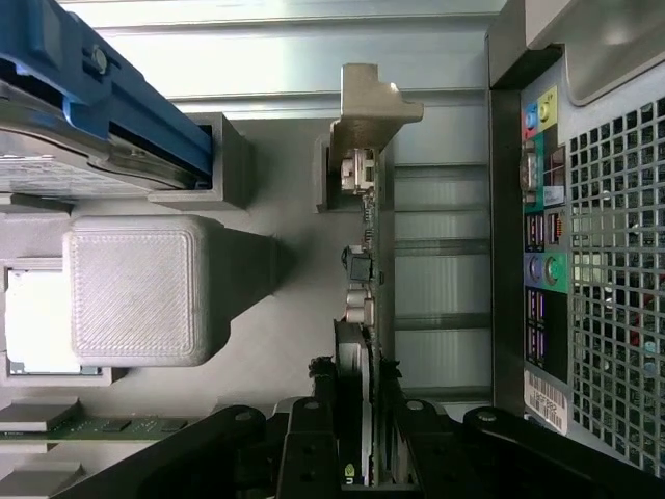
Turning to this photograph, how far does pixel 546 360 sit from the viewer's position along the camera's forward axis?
17.9cm

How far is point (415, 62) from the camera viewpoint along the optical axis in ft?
0.70

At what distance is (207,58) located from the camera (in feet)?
0.72

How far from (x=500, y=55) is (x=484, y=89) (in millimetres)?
22

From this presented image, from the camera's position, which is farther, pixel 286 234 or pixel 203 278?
pixel 286 234

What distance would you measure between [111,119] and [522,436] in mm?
122

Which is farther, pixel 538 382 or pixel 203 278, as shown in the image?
pixel 538 382

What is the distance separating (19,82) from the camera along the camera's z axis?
7.4cm

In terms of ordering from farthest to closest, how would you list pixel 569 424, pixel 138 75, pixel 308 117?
1. pixel 308 117
2. pixel 569 424
3. pixel 138 75

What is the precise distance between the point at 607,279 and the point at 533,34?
3.74 inches

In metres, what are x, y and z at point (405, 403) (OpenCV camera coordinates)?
(0.020, 0.041, 0.112)

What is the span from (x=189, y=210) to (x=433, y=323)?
0.454ft

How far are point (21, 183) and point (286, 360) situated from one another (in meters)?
0.14

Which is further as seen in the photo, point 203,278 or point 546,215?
point 546,215

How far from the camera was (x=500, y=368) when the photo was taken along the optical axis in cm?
20.1

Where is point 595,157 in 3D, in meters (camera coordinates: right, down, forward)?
(0.093, -0.034, 0.142)

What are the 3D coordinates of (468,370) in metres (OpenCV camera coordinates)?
(0.072, 0.061, 0.216)

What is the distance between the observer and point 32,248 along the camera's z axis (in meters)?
0.21

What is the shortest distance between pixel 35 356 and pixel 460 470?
21.2 centimetres

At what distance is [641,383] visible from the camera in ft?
0.40

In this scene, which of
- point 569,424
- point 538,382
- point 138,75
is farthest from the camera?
point 538,382

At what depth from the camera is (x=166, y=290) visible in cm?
7.4

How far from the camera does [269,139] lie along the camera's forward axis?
21.1 cm
